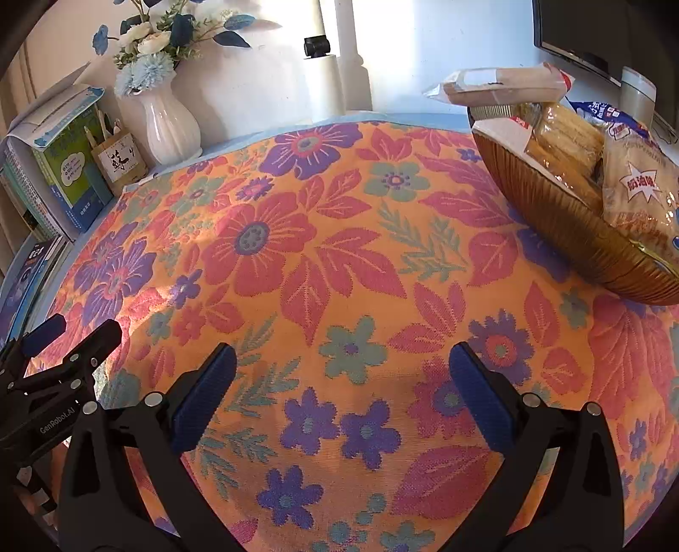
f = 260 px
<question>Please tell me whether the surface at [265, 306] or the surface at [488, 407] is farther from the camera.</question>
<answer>the surface at [265, 306]</answer>
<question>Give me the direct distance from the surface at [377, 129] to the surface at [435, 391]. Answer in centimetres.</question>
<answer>approx. 26.7 centimetres</answer>
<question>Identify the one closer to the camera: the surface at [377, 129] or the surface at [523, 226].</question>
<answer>the surface at [523, 226]</answer>
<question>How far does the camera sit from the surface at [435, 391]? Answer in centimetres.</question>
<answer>approx. 11.2 centimetres</answer>
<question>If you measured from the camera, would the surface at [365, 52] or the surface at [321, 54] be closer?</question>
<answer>the surface at [321, 54]</answer>
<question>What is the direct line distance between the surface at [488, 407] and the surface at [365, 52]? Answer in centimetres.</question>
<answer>approx. 44.7 centimetres</answer>
